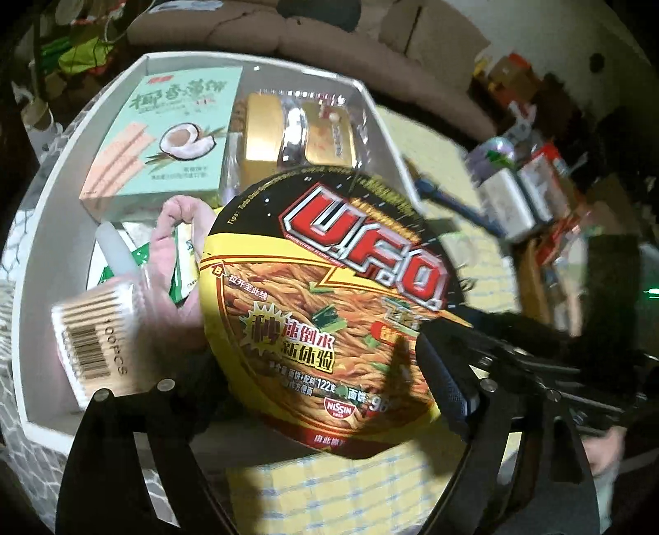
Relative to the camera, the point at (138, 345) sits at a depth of 10.7 cm.
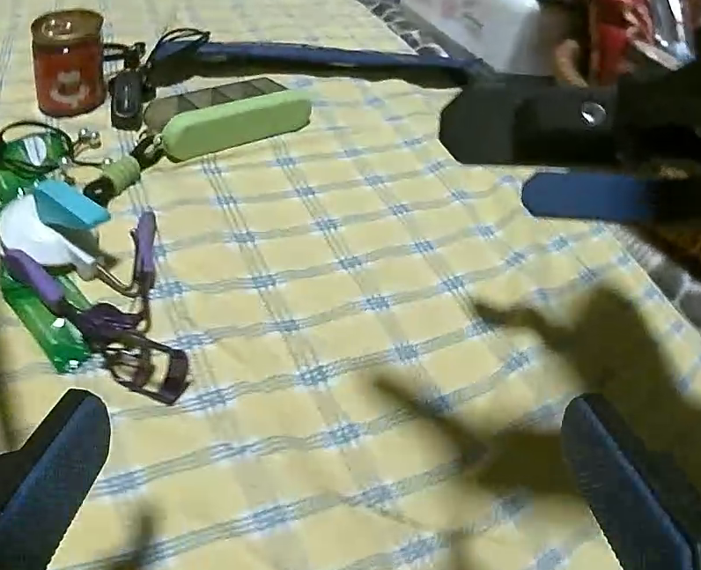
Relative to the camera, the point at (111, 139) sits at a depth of 30.2 cm.
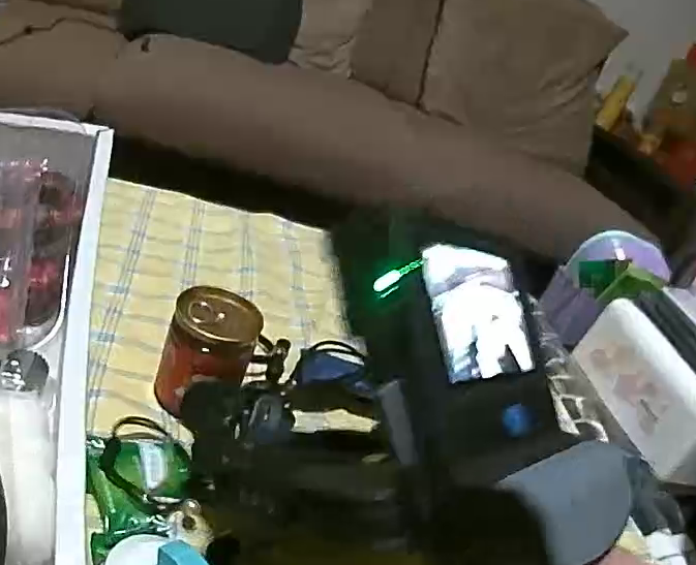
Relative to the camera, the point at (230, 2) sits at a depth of 127.5 cm.
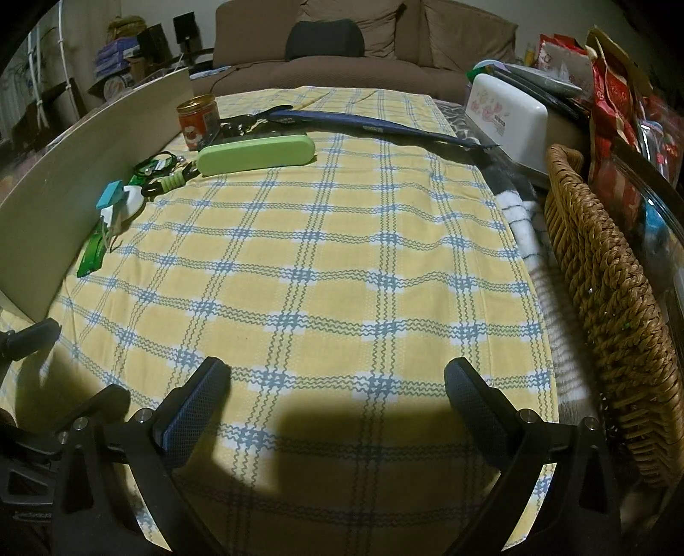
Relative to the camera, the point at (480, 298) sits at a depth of 12.9 cm.
